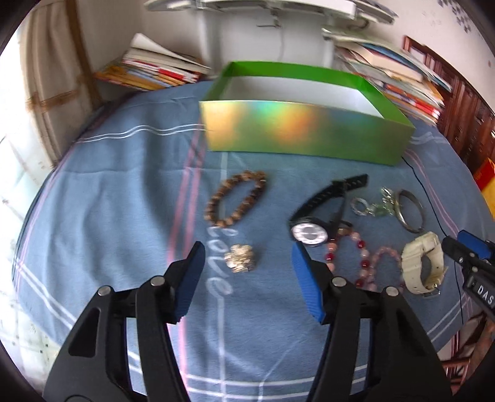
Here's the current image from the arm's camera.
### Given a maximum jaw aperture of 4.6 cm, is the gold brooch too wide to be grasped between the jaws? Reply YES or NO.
NO.

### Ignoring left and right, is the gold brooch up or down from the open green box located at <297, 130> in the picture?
down

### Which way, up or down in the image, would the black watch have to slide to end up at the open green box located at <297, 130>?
up

